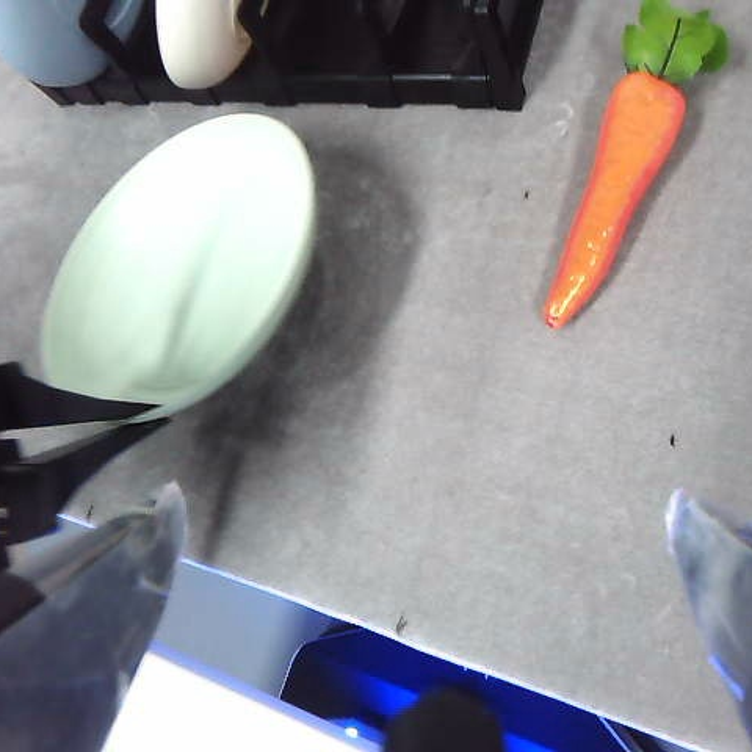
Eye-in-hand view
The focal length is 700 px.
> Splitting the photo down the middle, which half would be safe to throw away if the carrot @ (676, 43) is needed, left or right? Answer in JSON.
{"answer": "left"}
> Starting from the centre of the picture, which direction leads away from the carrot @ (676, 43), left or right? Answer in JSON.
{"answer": "left"}
